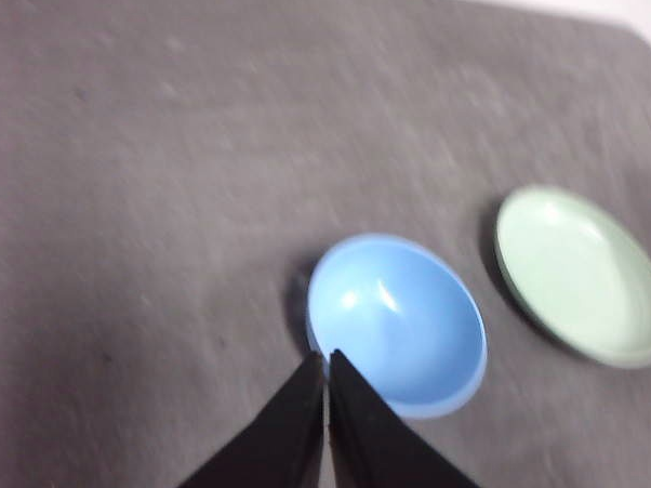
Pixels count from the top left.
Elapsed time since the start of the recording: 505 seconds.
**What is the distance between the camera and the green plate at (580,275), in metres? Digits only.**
0.515

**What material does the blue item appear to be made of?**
It appears to be made of smooth, glossy plastic.

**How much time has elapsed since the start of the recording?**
The elapsed time is 505 seconds.

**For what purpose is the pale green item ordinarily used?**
Holding or serving food.

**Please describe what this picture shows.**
The picture shows a blue bowl and a pale green dish resting on a dark greyish-brown surface, with the dark tips of a gripper visible at the bottom edge.

